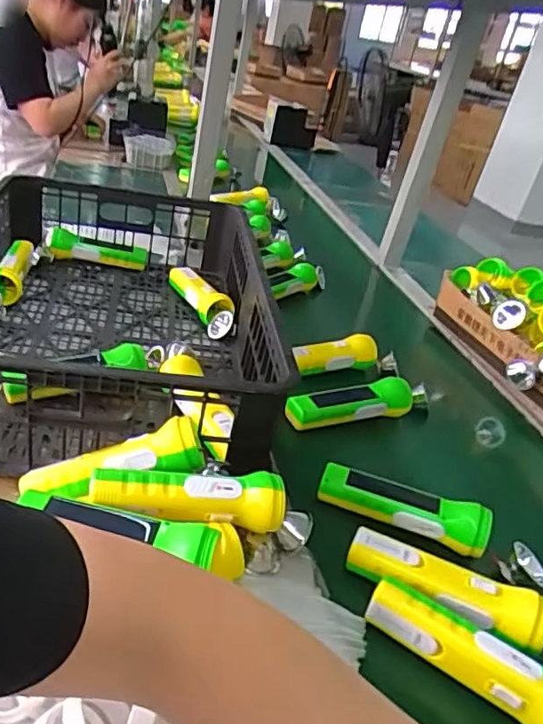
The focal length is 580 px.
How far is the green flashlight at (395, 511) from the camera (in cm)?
59.6
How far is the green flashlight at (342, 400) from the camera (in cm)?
74.5
